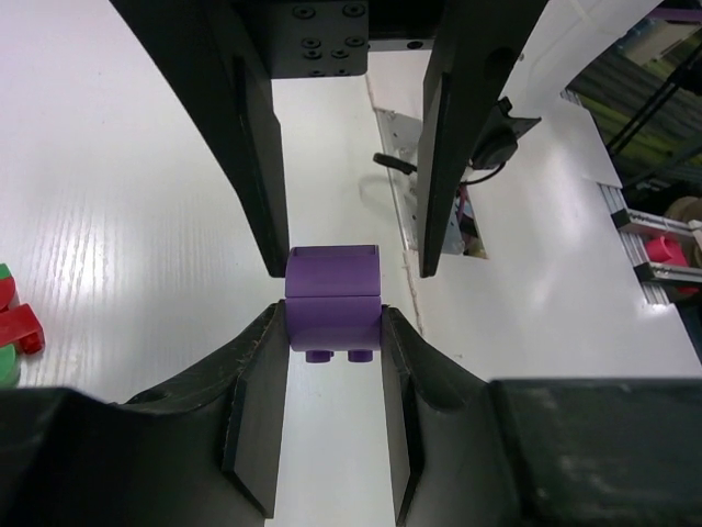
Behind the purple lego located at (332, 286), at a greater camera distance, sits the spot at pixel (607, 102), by 3.35 meters.
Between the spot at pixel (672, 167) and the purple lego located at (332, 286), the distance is 3.26 meters.
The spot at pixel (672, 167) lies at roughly 2.66 meters from the camera.
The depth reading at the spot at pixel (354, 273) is 0.14 meters.
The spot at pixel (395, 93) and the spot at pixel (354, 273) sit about 0.51 meters from each other.
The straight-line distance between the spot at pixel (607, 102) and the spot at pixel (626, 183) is 1.15 meters.
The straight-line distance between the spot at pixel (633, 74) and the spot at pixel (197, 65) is 5.27 meters.
